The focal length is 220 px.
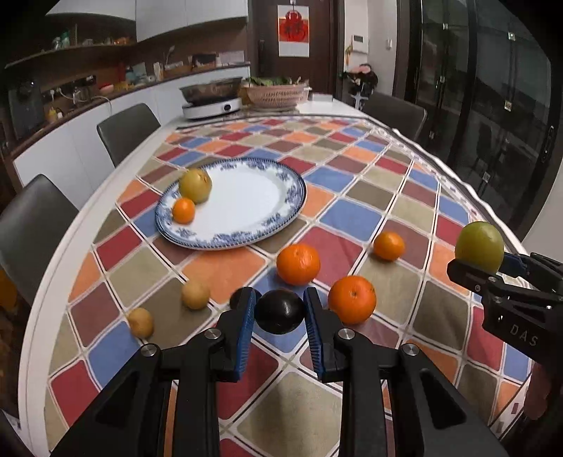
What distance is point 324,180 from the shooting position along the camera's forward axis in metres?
0.333

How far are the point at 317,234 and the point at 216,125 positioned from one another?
57.0cm

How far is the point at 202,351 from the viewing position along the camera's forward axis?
0.063 m

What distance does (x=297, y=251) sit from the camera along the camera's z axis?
18.6cm

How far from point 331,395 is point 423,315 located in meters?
0.115

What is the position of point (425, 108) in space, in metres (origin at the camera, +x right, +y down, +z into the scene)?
(1.225, -1.093, 1.250)

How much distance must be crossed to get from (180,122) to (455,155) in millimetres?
1653

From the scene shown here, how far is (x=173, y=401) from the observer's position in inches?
4.50

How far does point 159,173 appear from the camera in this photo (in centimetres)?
38.4

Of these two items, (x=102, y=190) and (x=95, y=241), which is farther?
(x=102, y=190)

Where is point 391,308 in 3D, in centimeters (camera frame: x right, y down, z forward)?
(10.5, 6.5, 17.6)

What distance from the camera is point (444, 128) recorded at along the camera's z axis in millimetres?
1110

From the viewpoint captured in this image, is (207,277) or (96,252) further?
(96,252)

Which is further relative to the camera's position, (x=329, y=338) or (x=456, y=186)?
(x=456, y=186)

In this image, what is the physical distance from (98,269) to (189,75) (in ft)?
6.359

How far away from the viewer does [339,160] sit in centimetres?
39.0

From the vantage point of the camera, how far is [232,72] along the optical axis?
1.434 meters
